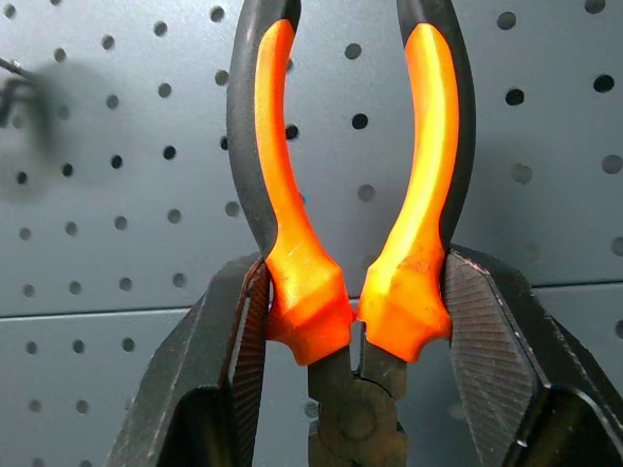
Length of the straight line joining the spot at (44, 338) and the pliers at pixel (418, 197), in mm? A rough figure will do.
=> 206 millimetres.
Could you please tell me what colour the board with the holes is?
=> Grey
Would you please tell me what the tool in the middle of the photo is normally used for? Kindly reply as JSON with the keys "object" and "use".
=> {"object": "pliers", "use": "gripping, bending and cutting wire or small parts"}
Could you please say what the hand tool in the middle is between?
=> The pliers are between the two black gripper jaws.
Find the real distance, not the image one, between the spot at (367, 134) and the spot at (300, 112). In mm, please. A rough figure will do.
=> 30 millimetres.
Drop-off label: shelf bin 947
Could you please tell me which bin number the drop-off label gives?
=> Bin 947
distance from camera to the pliers at pixel (418, 197), in mm? A rough figure will do.
=> 85 millimetres.
Any idea how far the spot at (489, 38) is from the spot at (178, 76), in mm? A rough figure will do.
=> 132 millimetres.
